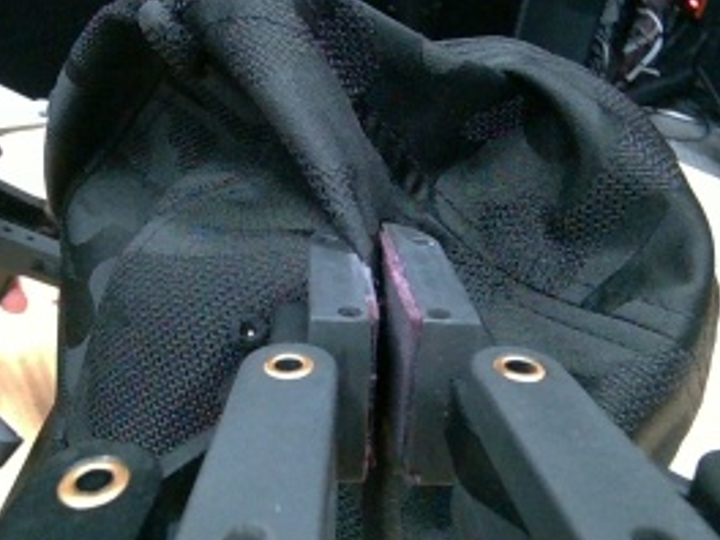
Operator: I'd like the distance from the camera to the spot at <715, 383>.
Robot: 33 cm or so.
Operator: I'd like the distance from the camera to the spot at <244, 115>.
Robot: 11 cm or so.
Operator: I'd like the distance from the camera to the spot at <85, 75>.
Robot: 12 cm or so.
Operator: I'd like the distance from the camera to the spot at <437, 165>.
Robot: 14 cm or so.
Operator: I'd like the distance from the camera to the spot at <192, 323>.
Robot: 9 cm or so.
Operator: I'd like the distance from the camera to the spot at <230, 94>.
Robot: 11 cm or so.
